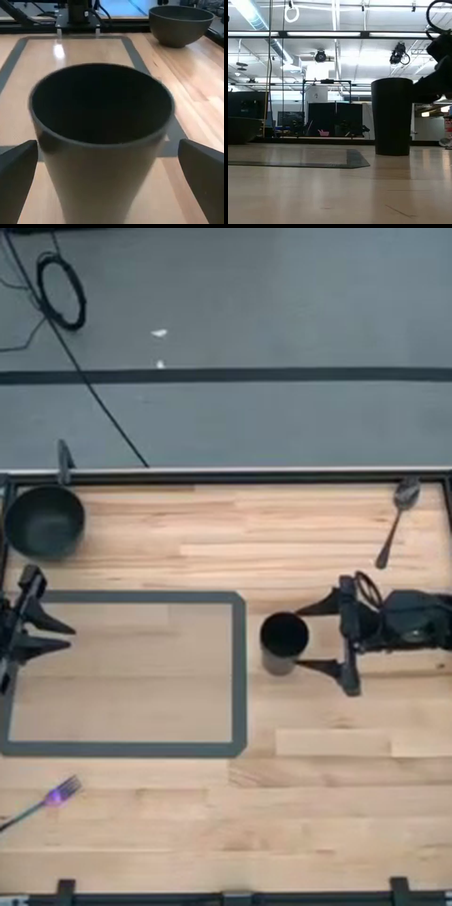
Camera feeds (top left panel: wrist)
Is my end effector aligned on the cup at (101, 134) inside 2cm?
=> yes
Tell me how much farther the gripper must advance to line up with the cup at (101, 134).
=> 34mm
